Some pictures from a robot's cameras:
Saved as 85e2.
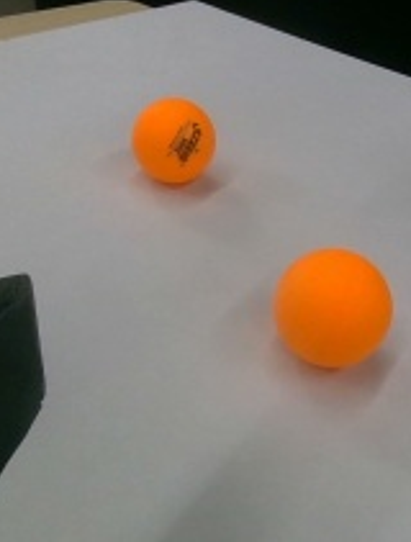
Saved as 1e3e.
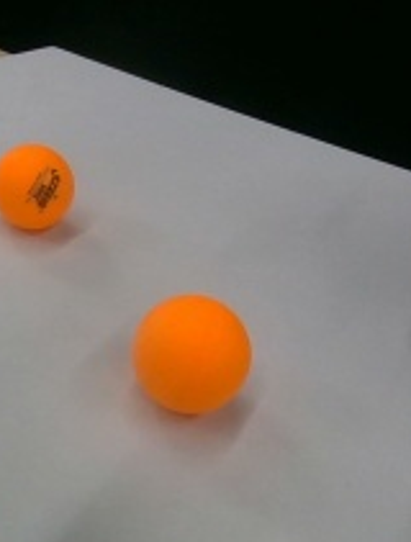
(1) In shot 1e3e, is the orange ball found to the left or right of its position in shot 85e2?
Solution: Left
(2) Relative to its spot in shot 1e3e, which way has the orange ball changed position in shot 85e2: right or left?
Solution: Right
